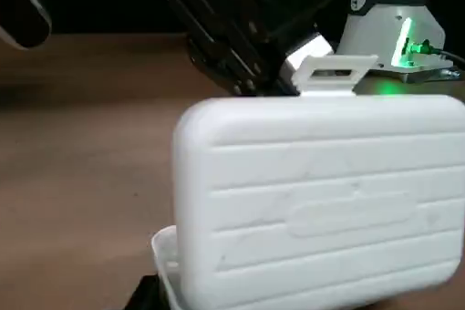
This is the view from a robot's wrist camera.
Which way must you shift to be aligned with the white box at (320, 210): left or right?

Right

